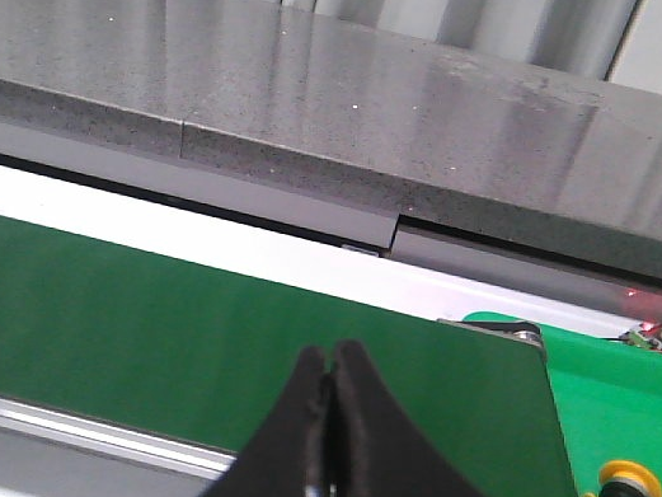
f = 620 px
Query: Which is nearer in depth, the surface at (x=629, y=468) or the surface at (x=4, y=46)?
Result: the surface at (x=629, y=468)
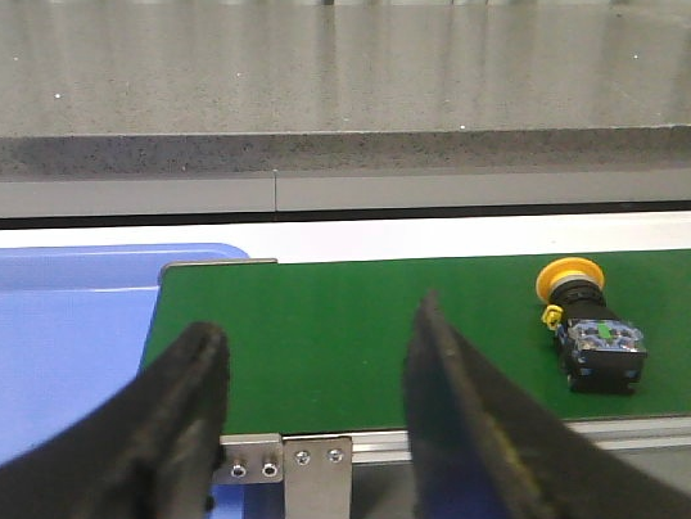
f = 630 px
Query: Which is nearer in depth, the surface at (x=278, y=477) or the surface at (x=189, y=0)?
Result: the surface at (x=278, y=477)
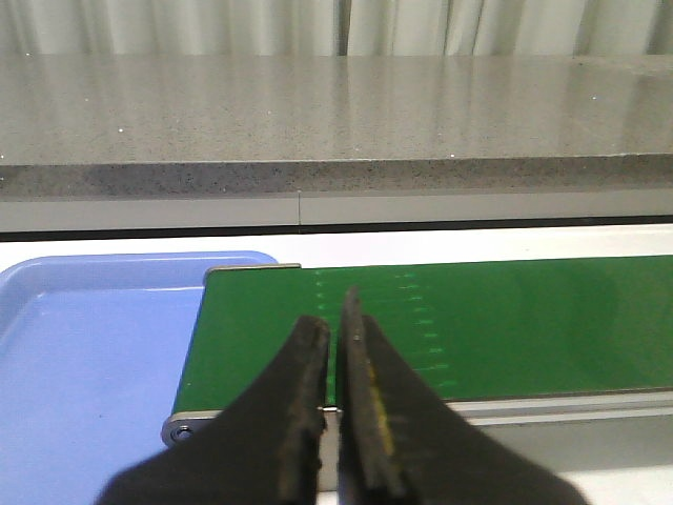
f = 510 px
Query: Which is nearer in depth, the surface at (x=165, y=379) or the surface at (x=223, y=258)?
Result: the surface at (x=165, y=379)
